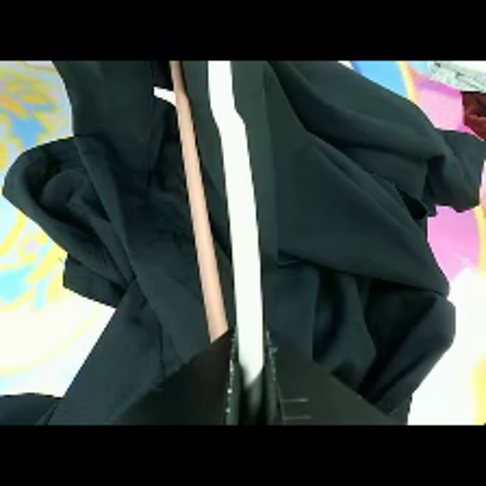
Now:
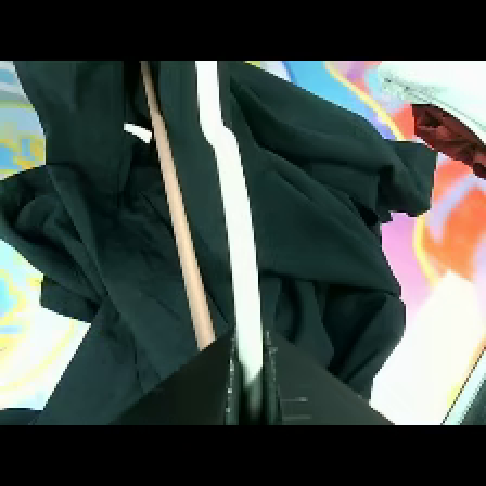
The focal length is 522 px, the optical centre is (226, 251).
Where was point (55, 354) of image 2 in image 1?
[76, 339]
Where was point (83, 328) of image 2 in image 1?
[108, 313]
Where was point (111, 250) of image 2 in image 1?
[140, 232]
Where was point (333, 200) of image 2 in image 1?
[378, 190]
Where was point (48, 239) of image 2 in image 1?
[74, 217]
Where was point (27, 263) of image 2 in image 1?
[51, 241]
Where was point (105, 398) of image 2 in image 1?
[128, 388]
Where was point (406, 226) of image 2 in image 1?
[452, 222]
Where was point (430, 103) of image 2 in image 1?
[482, 90]
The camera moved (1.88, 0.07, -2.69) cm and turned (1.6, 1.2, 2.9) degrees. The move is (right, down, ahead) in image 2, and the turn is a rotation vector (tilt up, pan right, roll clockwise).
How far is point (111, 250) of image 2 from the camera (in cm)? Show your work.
Match in image 1: (140, 232)
Lens distortion: small
Corrected for the turn = (140, 232) rotated by (-1.6, -1.2, -2.9) degrees = (128, 251)
Shift in x = 128 − 111 = 17 px
Pixels from centre = 128 − 226 = -98 px
Depth = (focal length × move right − pixels from centre × move ahead) / shift = (522 × 1.88 − (-98) × (-2.69)) / 17 = (981.36 − 263.62) / 17 = 717.74 / 17 = 42.2 cm
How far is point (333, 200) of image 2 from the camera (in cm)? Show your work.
Match in image 1: (378, 190)
Lens distortion: small
Corrected for the turn = (378, 190) rotated by (-1.6, -1.2, -2.9) degrees = (363, 198)
Shift in x = 363 − 333 = 30 px
Pixels from centre = 363 − 226 = 137 px
Depth = (focal length × move right − pixels from centre × move ahead) / shift = (522 × 1.88 − 137 × (-2.69)) / 30 = (981.36 − (-368.53)) / 30 = 1349.89 / 30 = 45.0 cm
